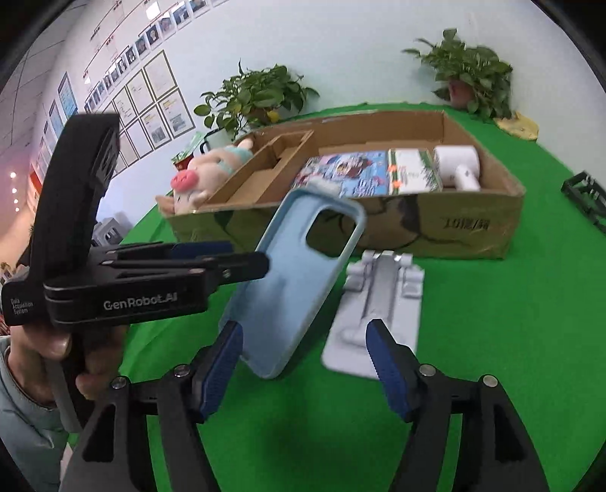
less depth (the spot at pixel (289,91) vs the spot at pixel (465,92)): the spot at pixel (465,92)
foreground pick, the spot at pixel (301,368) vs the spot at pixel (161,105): the spot at pixel (301,368)
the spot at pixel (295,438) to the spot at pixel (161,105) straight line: 193.6cm
